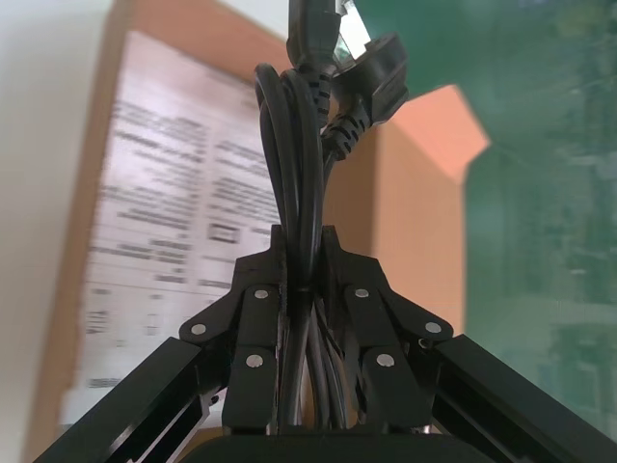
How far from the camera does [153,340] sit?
21.4 cm

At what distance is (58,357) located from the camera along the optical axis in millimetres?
187

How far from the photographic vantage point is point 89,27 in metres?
0.217

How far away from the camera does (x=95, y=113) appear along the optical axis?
212 mm

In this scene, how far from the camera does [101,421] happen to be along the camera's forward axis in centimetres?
7.0

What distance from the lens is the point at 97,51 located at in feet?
0.717

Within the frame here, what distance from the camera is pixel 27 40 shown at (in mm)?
195

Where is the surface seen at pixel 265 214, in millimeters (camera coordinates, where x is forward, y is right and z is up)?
(279, -29, 11)

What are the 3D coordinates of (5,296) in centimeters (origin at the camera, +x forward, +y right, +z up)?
(18.2, -13.9, -3.0)

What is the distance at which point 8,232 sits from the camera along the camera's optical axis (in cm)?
18.5

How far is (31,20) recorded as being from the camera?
0.198 meters
